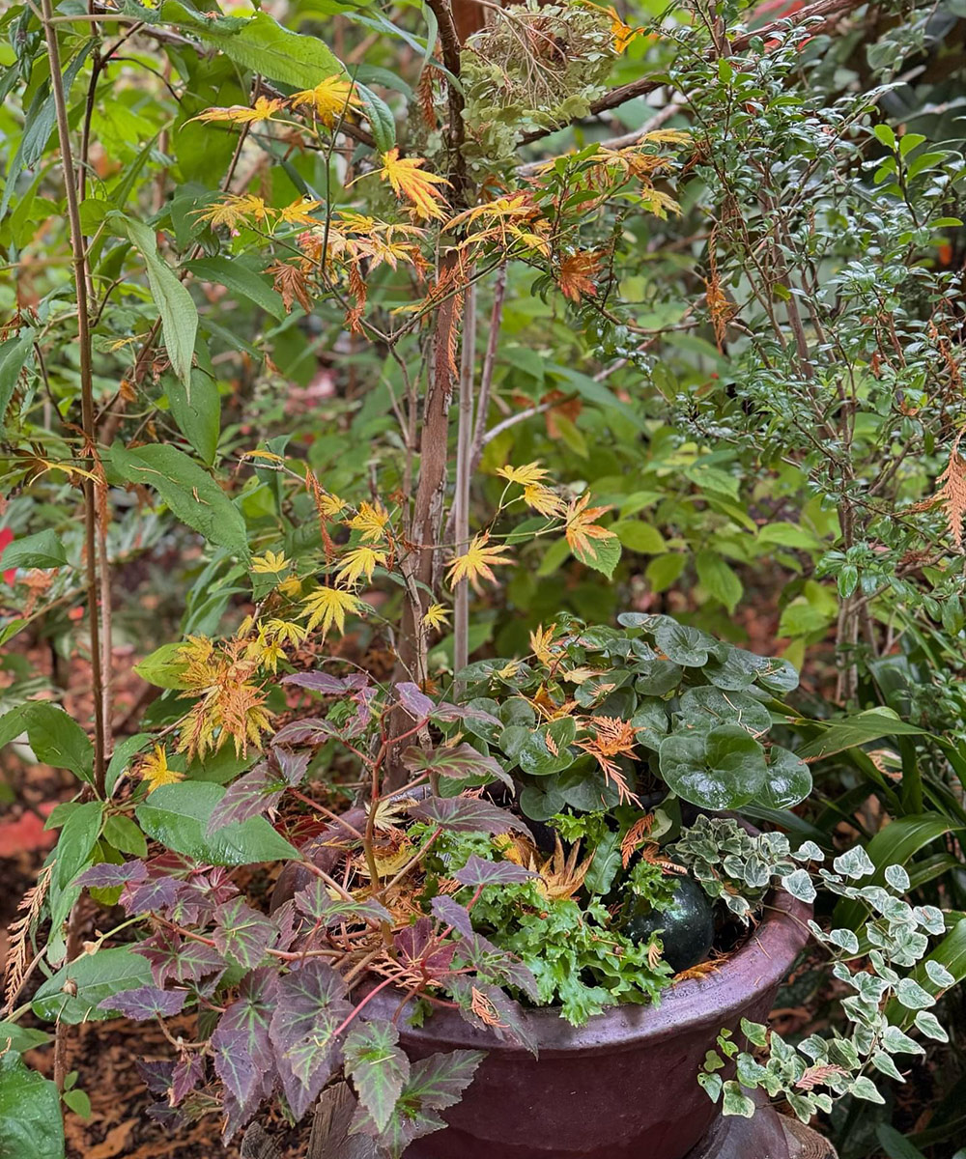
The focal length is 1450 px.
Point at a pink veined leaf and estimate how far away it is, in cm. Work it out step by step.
Location: (307, 1031)
Edges: (297, 1118), (317, 958)
Size in pixels = √((317 - 297)² + (1118 - 958)²) = 161 px
Actual size ≈ 12.4 cm
Depth = focal length · actual size / size in pixels = 1450 · 12.4 / 161 = 111.7 cm
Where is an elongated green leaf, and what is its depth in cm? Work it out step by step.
Location: (166, 299)
Edges: (122, 213), (189, 392)
Size in pixels = √((189 - 122)² + (392 - 213)²) = 191 px
Actual size ≈ 15.5 cm
Depth = focal length · actual size / size in pixels = 1450 · 15.5 / 191 = 117.7 cm
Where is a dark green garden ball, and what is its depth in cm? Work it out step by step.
Location: (676, 923)
Edges: (626, 919), (713, 928)
Size in pixels = √((713 - 626)² + (928 - 919)²) = 87 px
Actual size ≈ 7.9 cm
Depth = focal length · actual size / size in pixels = 1450 · 7.9 / 87 = 131.7 cm
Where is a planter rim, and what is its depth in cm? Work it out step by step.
Location: (647, 1016)
Edges: (414, 1044), (804, 944)
Size in pixels = √((804 - 414)² + (1044 - 944)²) = 403 px
Actual size ≈ 33.9 cm
Depth = focal length · actual size / size in pixels = 1450 · 33.9 / 403 = 122.0 cm
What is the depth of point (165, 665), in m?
1.41
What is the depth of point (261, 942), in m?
1.16
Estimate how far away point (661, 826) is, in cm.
136.9
